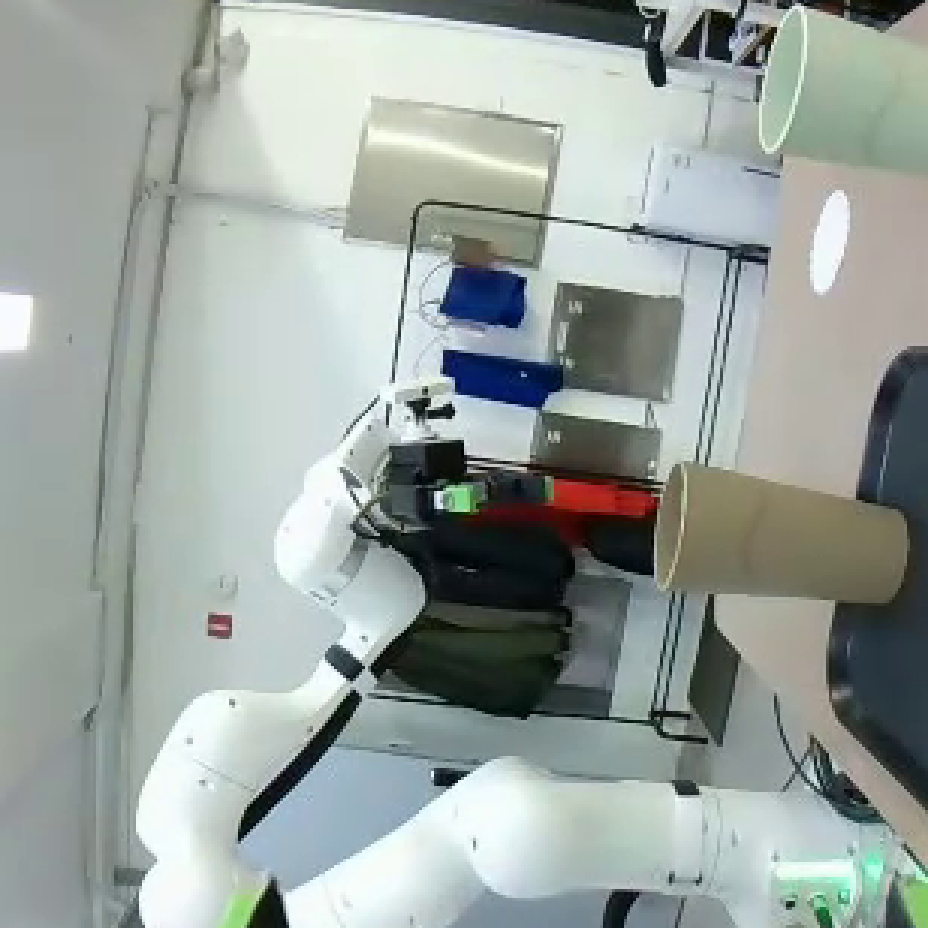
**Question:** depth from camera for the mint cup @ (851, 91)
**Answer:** The mint cup @ (851, 91) sits 50.3 cm from the camera.

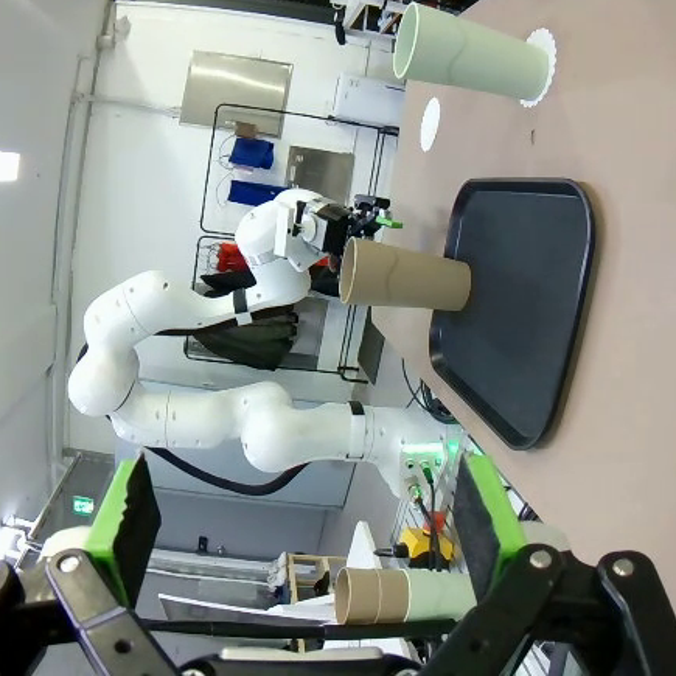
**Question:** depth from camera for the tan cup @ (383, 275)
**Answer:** The tan cup @ (383, 275) sits 66.9 cm from the camera.

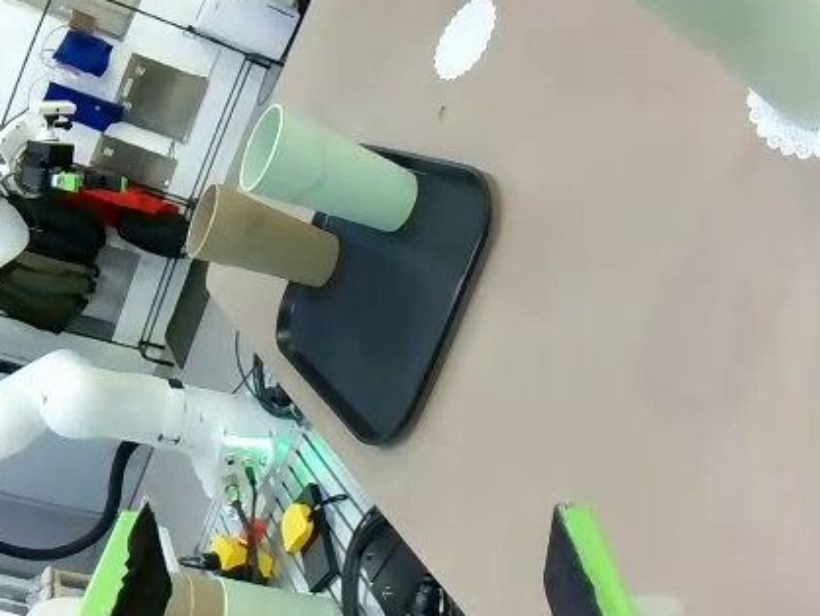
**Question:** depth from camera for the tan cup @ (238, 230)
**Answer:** The tan cup @ (238, 230) sits 73.5 cm from the camera.

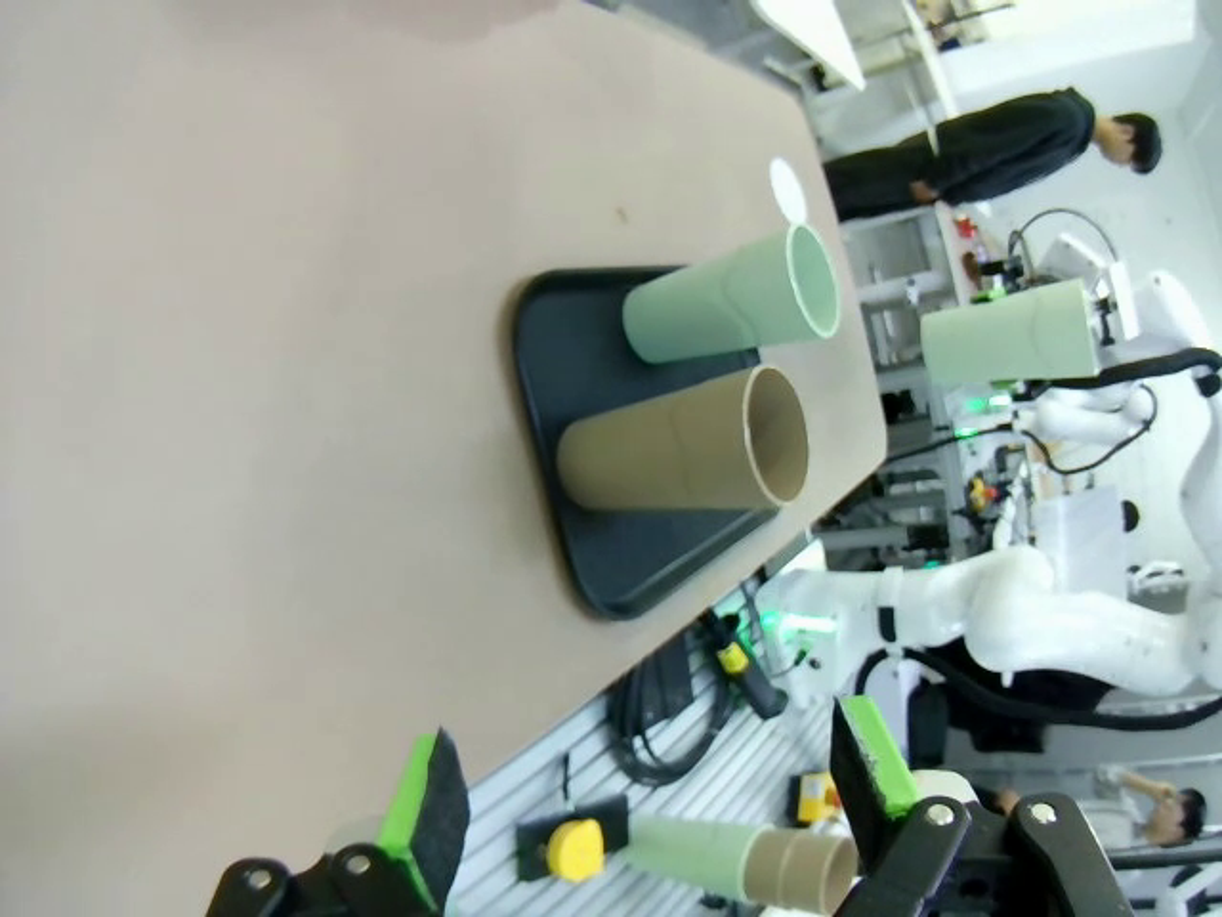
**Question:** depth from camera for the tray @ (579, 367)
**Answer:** The tray @ (579, 367) sits 51.6 cm from the camera.

